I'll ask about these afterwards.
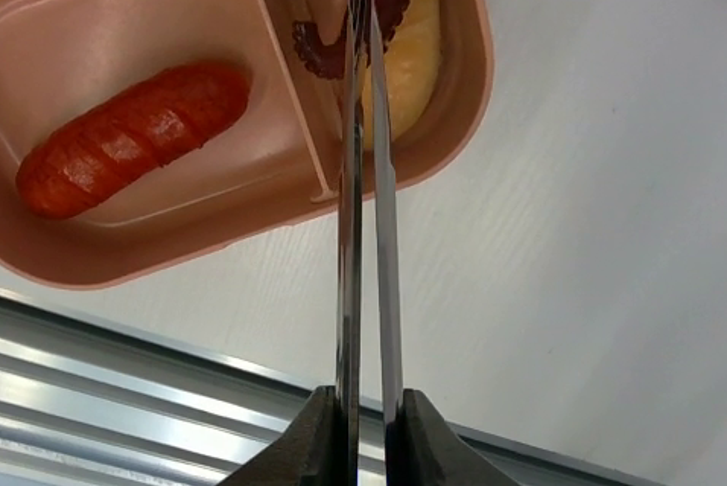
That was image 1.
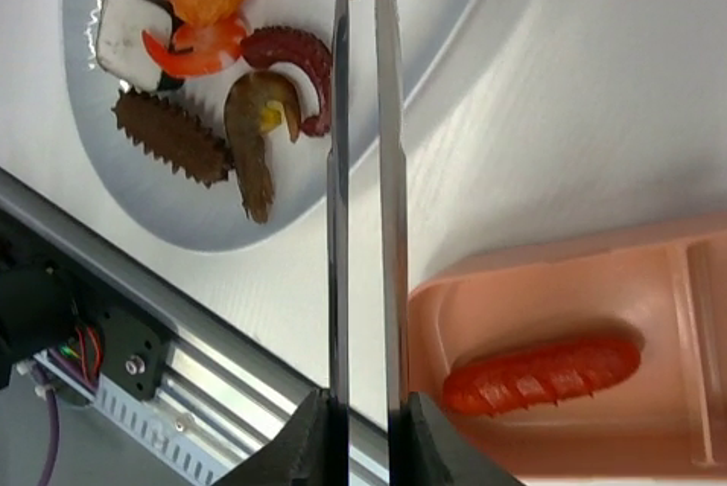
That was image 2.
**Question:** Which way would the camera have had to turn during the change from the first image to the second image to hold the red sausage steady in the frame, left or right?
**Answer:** Right.

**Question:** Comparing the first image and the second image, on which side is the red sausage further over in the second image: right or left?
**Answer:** Right.

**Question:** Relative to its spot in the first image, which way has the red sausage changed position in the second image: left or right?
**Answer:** Right.

